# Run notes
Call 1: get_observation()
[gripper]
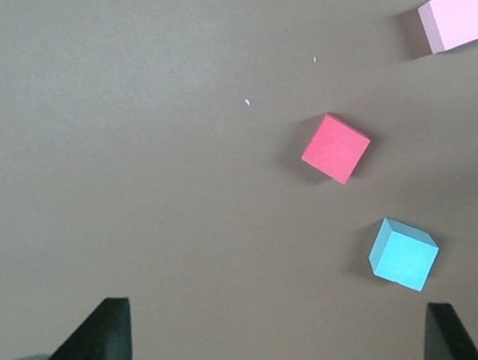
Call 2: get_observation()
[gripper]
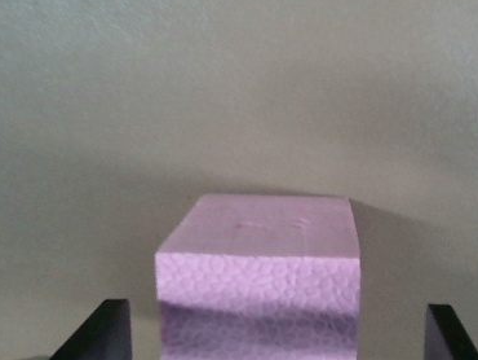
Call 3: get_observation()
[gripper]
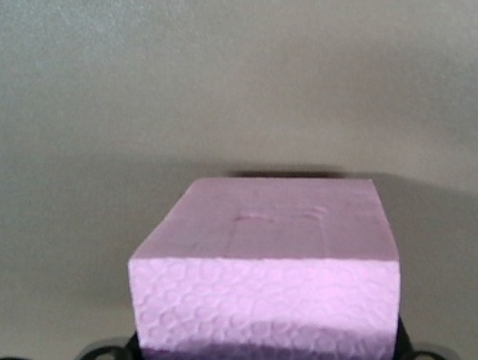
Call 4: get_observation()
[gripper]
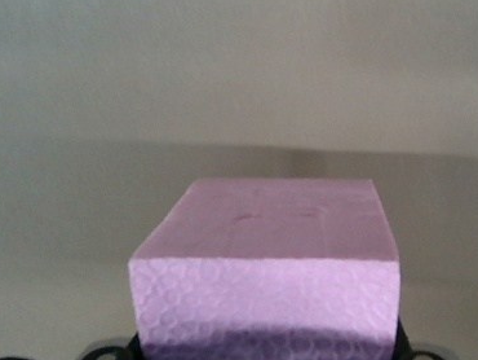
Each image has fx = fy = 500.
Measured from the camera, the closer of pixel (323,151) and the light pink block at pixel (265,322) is the light pink block at pixel (265,322).
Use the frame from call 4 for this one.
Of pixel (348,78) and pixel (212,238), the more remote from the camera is pixel (348,78).
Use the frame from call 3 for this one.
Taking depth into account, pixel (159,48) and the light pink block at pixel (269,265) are 10.2 centimetres apart.
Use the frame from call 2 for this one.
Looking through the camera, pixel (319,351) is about 15.2 centimetres away.
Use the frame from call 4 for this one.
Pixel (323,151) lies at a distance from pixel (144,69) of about 8.3 centimetres.
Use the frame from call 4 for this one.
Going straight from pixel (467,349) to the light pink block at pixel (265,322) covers 16.4 centimetres.
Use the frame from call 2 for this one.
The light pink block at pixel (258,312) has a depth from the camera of 15.1 centimetres.
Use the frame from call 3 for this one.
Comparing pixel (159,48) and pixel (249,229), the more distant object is pixel (159,48).
